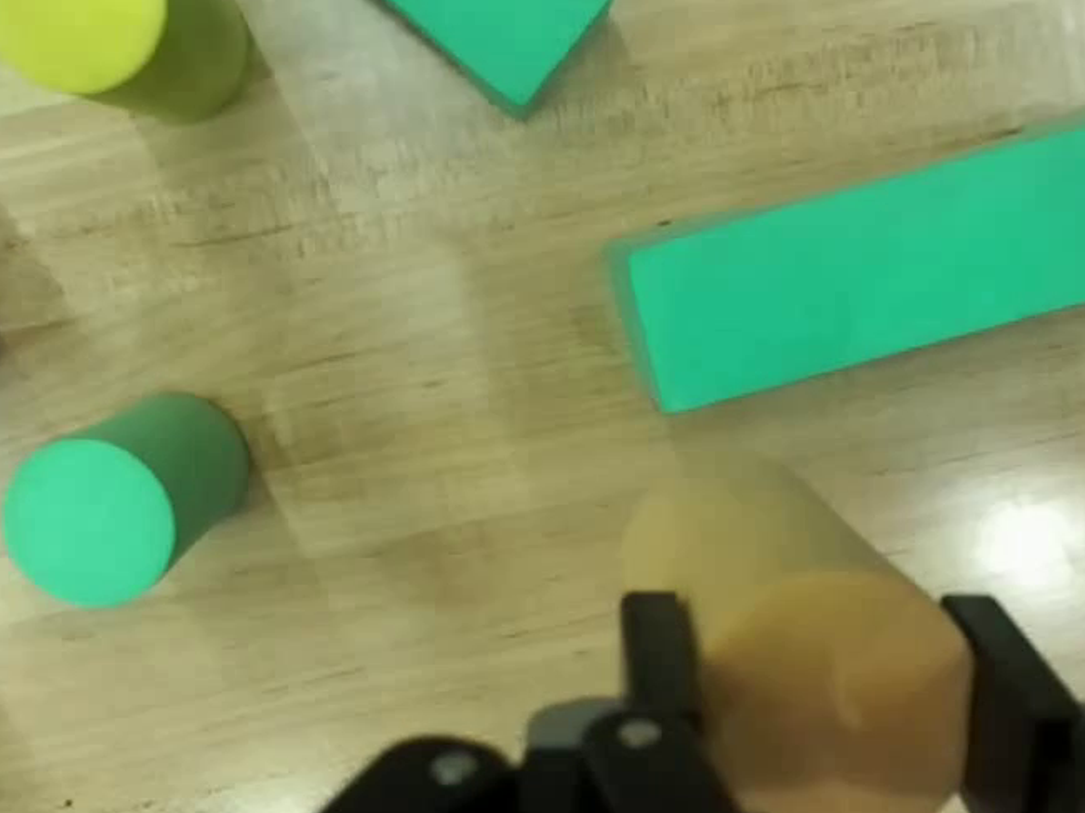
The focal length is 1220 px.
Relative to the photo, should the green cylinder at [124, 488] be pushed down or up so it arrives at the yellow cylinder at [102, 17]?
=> up
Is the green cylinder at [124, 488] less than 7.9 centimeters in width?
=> yes
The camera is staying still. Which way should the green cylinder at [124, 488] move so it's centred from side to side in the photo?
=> right
